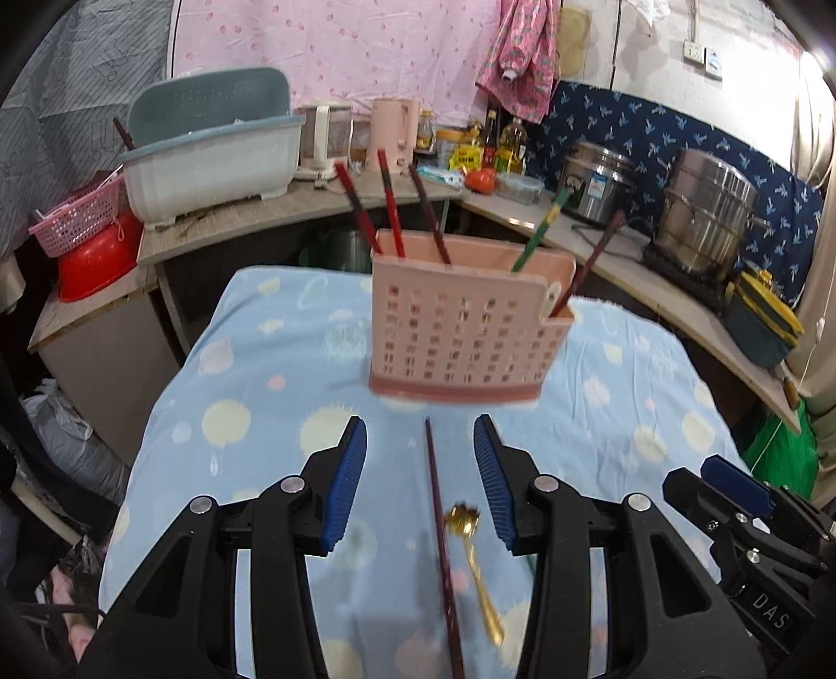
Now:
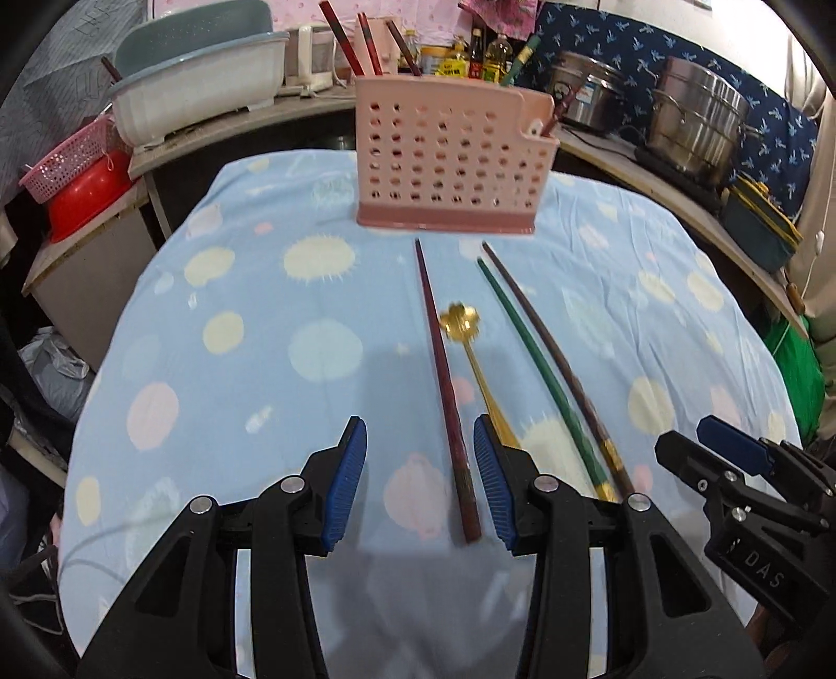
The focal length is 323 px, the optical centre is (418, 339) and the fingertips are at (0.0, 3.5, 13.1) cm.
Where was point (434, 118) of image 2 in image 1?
[453, 306]
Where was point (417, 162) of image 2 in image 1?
[433, 345]
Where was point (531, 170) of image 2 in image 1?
[544, 348]
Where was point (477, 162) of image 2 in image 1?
[492, 345]
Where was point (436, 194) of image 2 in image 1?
[448, 373]
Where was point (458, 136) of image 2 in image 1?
[475, 323]
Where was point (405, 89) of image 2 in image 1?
[424, 277]
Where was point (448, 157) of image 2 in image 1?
[464, 342]
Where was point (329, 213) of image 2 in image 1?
[341, 370]
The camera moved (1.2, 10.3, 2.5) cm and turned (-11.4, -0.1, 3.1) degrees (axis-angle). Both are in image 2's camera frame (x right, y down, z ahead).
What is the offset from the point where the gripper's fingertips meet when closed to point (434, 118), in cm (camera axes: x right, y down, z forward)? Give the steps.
Same point in image 1: (453, 306)
Lens distortion: too large to triangulate
Depth ≈ 21.5 cm
Right of the camera ≈ 1.3 cm
Down from the camera ≈ -17.8 cm
From the fingertips = (right, down, depth) - fingertips = (1.3, -17.8, 21.5) - (0.0, 3.5, 13.1) = (1.3, -21.3, 8.4) cm
Between the fingers? no
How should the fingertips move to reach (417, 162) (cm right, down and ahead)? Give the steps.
Same point in image 1: (433, 345)
Lens distortion: too large to triangulate
Depth ≈ 24.8 cm
Right of the camera ≈ -0.1 cm
Down from the camera ≈ -15.2 cm
From the fingertips = (right, down, depth) - fingertips = (-0.1, -15.2, 24.8) - (0.0, 3.5, 13.1) = (-0.1, -18.7, 11.7) cm
Between the fingers? no
